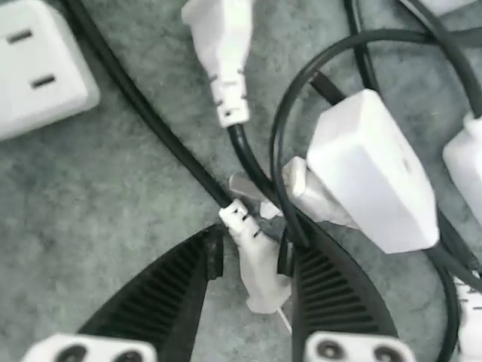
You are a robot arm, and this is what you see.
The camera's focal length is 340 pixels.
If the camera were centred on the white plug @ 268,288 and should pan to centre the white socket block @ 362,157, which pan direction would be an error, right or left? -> left
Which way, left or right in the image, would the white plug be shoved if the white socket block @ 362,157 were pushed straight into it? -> left
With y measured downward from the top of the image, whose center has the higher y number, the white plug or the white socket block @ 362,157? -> the white plug
